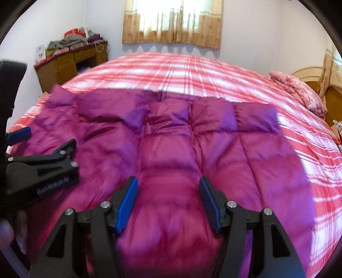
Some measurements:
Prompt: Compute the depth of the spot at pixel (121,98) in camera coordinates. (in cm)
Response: 16.2 cm.

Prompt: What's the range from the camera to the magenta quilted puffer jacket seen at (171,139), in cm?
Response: 14.8 cm.

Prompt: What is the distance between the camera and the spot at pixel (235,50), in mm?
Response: 1362 mm.

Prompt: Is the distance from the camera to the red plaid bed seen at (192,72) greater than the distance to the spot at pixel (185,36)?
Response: No.

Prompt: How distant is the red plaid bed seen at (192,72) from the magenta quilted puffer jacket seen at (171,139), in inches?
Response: 17.1 in.

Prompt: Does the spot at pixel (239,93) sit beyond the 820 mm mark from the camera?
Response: No.

